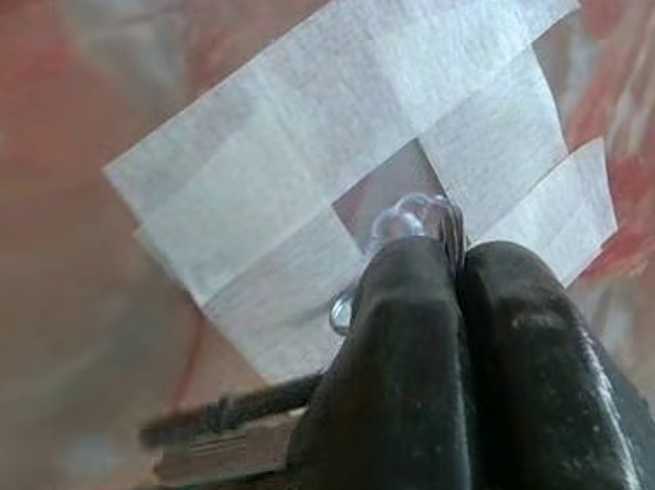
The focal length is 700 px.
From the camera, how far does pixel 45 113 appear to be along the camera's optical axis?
12.0 cm

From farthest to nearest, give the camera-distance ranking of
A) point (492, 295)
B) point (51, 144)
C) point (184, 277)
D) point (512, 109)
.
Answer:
point (512, 109)
point (184, 277)
point (51, 144)
point (492, 295)

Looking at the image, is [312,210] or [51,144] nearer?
[51,144]

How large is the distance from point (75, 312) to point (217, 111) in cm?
4.6

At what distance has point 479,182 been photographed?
0.17 meters

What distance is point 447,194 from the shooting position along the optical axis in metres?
0.17

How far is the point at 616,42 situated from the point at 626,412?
13.9 centimetres

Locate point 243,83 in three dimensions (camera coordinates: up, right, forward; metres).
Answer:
(0.030, -0.016, 0.133)

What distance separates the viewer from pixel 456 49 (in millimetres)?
151

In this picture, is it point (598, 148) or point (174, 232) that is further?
point (598, 148)

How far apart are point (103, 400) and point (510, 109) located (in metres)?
0.11

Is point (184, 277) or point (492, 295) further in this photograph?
point (184, 277)

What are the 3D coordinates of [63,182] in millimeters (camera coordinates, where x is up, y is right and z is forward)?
(11, -46, 125)

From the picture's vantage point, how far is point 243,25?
0.13m

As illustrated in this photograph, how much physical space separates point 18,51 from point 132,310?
0.05 meters

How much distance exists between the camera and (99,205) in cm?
13.0

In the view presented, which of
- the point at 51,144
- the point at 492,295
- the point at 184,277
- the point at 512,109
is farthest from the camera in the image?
the point at 512,109

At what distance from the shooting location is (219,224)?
141 millimetres

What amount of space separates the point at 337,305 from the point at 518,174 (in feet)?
0.19

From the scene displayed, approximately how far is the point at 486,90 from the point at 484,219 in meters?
0.03

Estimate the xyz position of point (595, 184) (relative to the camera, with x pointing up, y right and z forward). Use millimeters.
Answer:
(17, 74, 188)

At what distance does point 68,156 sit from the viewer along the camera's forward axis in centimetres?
12.4

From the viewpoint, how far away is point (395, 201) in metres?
0.16
